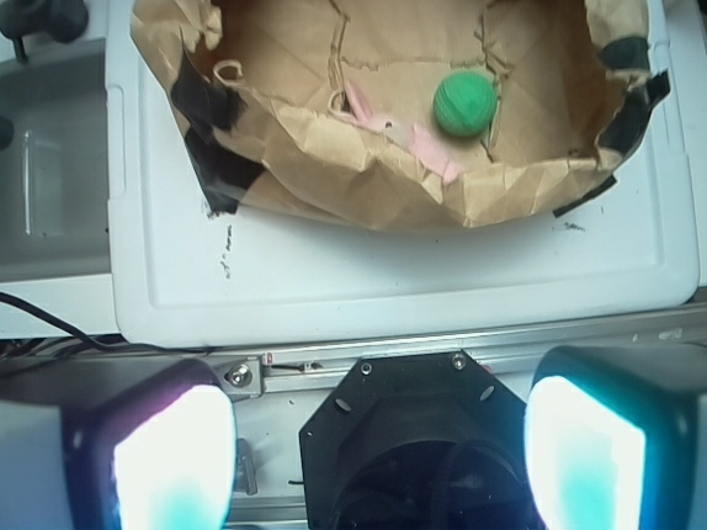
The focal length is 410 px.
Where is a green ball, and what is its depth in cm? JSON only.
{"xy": [467, 105], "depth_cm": 25.6}
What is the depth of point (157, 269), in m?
0.28
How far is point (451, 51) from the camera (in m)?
0.28
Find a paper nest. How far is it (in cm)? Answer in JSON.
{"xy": [361, 185], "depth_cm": 18.8}
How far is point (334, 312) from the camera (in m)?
0.28
